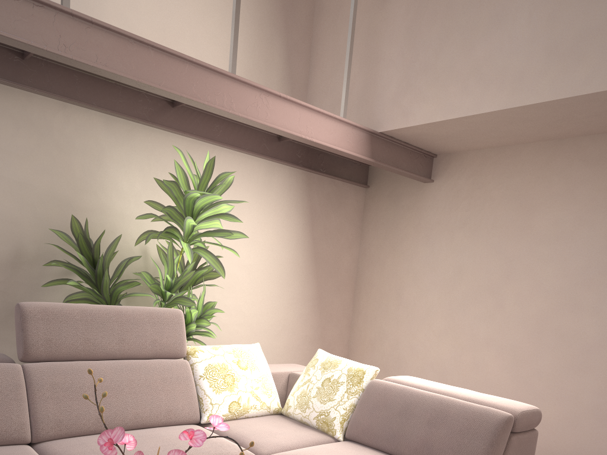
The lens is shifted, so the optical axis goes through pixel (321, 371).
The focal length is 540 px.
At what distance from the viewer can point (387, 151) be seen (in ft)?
12.8

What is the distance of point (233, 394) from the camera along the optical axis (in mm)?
2835

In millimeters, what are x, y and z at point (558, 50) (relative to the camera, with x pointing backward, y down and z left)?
(-2842, -1698, -1250)

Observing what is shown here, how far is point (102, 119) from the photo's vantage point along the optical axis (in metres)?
3.22

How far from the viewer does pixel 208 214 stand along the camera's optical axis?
10.4ft

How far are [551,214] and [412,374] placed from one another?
1.60 metres

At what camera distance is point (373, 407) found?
8.75 feet

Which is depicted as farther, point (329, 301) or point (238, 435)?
point (329, 301)

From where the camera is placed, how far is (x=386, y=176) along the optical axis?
4.61m

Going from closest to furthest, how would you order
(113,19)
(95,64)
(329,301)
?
(95,64), (113,19), (329,301)

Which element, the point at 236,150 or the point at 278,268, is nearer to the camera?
the point at 236,150

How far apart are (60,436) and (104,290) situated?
98 centimetres

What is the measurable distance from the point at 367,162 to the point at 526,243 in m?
1.25

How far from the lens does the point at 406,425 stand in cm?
249

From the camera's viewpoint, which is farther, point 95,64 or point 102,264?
point 102,264

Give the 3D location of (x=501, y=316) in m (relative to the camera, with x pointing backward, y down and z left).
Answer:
(-3.87, -0.39, -1.29)

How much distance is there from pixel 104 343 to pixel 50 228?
42.9 inches

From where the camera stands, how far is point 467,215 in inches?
159

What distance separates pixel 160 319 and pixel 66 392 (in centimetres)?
60

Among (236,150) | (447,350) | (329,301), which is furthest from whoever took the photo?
(329,301)

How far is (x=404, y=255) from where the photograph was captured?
14.7 ft

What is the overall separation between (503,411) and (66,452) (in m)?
1.80

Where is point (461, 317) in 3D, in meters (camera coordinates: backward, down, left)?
(-4.11, -0.41, -1.07)
